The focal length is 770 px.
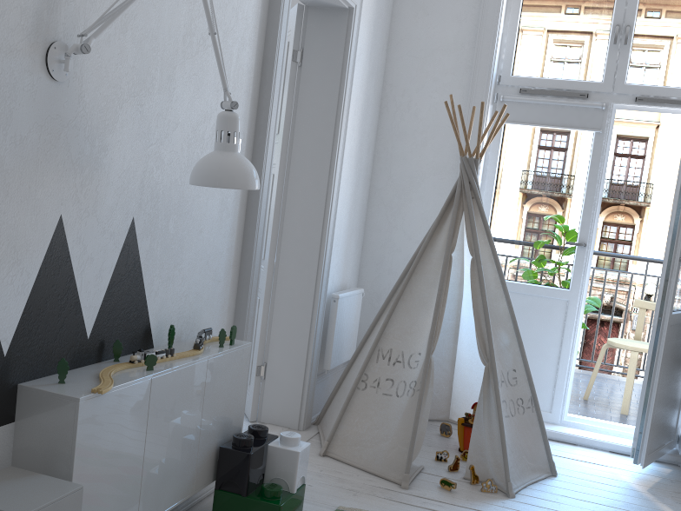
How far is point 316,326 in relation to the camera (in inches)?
149

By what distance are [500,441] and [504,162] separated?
1735 millimetres

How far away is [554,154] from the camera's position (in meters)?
4.32

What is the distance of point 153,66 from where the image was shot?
222cm

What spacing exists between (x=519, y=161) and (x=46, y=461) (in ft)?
10.6

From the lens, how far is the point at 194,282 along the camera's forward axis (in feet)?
8.61

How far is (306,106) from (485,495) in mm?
1973

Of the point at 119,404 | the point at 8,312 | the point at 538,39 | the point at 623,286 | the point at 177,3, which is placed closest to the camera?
the point at 8,312

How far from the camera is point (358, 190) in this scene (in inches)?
169

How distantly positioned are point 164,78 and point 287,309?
173 centimetres

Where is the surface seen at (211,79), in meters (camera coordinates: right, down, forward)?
(-0.42, -0.58, 2.55)

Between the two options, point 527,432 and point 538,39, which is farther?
point 538,39

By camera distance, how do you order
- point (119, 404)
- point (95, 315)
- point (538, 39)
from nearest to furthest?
point (119, 404), point (95, 315), point (538, 39)

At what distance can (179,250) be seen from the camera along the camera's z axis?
250 centimetres

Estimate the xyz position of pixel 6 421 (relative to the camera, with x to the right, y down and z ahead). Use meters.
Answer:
(-0.80, 0.40, 1.83)

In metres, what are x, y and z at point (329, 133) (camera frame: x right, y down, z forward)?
(-0.05, -0.58, 3.72)

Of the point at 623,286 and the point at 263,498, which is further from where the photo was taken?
the point at 623,286

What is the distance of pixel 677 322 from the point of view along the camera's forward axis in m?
3.76

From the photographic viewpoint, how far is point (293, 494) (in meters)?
2.60

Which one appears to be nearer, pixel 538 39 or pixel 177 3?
pixel 177 3

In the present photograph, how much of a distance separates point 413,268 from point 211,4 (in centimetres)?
182

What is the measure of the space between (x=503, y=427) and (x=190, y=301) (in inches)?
59.9

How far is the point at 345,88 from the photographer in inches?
146
